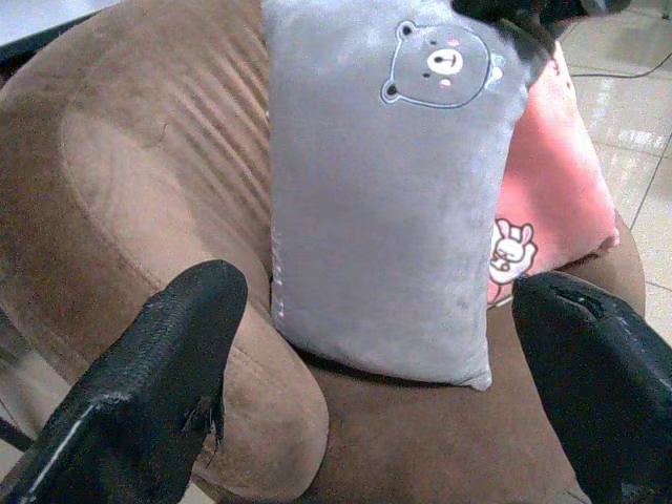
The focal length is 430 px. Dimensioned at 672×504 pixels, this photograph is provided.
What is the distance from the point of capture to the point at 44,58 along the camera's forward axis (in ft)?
1.557

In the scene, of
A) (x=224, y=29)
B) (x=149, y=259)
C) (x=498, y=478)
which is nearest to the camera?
(x=149, y=259)

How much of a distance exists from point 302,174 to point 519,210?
26.2 centimetres

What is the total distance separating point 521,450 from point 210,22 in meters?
0.676

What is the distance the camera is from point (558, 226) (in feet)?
1.714

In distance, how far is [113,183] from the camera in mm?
400

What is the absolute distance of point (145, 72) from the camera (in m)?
0.511

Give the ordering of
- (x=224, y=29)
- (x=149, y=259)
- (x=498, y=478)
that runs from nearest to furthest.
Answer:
(x=149, y=259) → (x=498, y=478) → (x=224, y=29)

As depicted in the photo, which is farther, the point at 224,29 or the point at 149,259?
the point at 224,29

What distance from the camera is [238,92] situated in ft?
1.993

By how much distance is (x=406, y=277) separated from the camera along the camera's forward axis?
1.368ft

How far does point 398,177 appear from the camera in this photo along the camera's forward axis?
0.379 m

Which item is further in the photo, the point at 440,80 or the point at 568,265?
the point at 568,265

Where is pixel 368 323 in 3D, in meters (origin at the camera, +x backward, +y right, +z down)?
(-0.455, 0.028, 0.078)

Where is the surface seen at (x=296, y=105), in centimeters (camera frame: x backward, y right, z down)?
(-40.2, -4.2, -13.7)

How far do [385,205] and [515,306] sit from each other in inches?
11.65

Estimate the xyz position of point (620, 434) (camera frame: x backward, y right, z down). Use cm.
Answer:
(-6.6, 4.3, 2.9)

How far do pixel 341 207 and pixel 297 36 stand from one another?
0.542ft

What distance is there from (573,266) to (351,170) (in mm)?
416

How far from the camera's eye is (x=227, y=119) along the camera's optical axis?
1.913ft

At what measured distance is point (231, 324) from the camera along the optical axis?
9.3cm

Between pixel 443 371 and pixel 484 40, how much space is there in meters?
0.334
